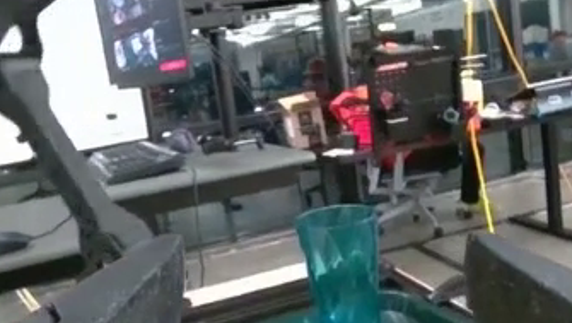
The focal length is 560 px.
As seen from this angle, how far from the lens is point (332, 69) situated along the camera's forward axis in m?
3.622

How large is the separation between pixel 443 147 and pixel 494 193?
1301 millimetres

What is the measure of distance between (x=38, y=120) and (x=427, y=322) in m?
0.523

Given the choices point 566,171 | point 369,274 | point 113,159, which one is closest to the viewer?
point 369,274

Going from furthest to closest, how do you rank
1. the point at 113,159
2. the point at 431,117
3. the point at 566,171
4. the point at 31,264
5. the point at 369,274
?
the point at 566,171, the point at 431,117, the point at 113,159, the point at 31,264, the point at 369,274

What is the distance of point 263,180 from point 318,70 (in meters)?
2.606

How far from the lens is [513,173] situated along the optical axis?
3964 millimetres

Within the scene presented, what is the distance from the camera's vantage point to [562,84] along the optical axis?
105.99 inches

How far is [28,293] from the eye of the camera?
38.19 inches

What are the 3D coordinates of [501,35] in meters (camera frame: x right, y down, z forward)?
(1.494, -0.878, 3.813)

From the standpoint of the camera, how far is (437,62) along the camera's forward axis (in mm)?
2412

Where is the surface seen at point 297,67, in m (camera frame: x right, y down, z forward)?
(0.080, -0.618, 3.613)

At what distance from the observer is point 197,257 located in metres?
3.272

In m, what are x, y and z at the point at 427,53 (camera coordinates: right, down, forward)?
(0.612, -0.465, 2.373)

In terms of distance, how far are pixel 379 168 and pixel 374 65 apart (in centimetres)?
66.3

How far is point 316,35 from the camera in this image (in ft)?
11.906

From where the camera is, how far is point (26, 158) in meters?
3.040

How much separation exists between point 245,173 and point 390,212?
8.268 feet

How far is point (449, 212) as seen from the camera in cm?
357.9

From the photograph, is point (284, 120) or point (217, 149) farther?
point (284, 120)

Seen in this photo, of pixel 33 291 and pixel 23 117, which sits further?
pixel 33 291

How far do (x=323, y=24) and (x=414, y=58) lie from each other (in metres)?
1.392

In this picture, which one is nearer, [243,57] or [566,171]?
[243,57]
